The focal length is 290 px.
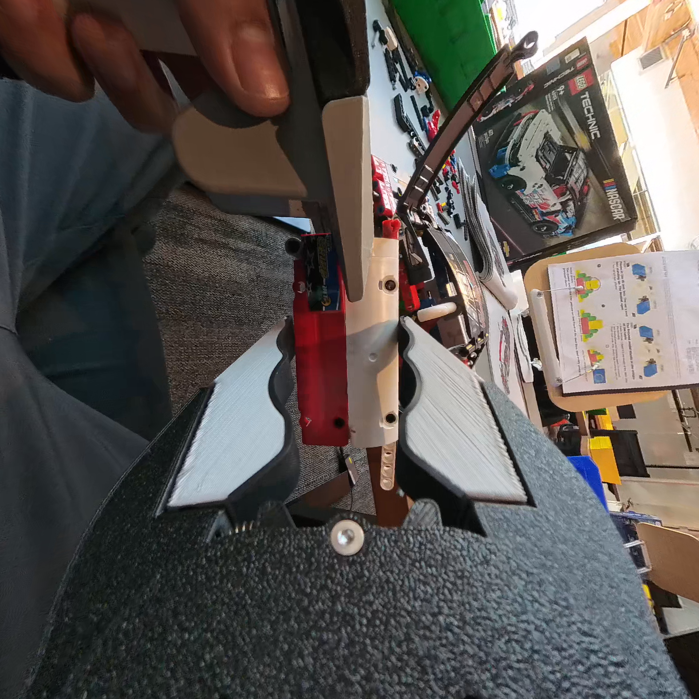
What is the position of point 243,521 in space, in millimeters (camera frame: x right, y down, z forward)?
(-24, 38, 65)

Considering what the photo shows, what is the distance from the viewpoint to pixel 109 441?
19.4 cm

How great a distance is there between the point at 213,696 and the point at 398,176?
0.37m

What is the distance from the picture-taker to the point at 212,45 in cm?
7.5

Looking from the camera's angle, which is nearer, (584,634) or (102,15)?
(584,634)

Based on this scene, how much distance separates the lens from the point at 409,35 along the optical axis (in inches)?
19.09

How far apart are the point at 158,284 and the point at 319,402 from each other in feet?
2.61

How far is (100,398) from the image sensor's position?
10.64 inches

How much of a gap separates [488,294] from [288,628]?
59.6 cm

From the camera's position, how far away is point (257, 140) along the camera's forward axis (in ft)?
0.30

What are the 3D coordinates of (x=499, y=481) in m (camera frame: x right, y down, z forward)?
(0.033, 0.029, 0.065)

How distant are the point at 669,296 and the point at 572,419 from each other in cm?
206.3

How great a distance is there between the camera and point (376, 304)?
130 mm

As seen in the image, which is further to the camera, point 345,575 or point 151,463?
point 151,463

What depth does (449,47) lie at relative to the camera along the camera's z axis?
49.8cm

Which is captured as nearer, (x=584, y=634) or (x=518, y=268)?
(x=584, y=634)

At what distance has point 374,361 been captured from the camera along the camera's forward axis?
5.38 inches
